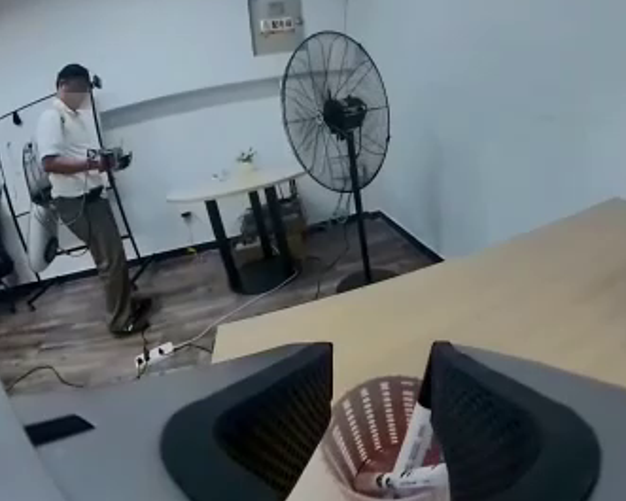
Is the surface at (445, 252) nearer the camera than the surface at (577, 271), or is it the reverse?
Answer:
surface at (577, 271)
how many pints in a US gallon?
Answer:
8 pints
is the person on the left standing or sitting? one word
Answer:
standing
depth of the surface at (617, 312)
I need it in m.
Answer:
0.243
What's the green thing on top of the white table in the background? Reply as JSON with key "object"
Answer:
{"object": "plant"}
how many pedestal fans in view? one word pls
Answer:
one
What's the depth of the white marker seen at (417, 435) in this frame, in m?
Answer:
0.156
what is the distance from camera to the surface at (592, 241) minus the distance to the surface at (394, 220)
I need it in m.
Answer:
-2.015
